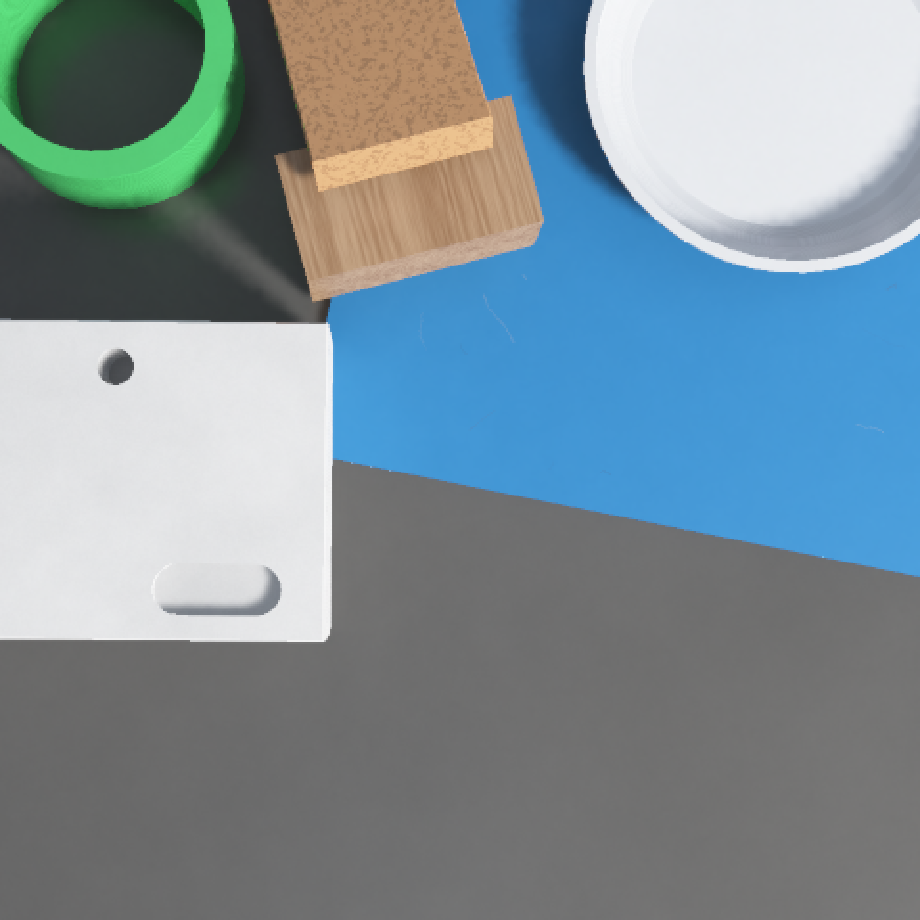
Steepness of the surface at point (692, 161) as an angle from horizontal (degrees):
0
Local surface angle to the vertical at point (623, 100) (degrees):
62
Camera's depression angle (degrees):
86
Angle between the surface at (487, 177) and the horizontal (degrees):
0
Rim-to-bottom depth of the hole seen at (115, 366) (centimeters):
2
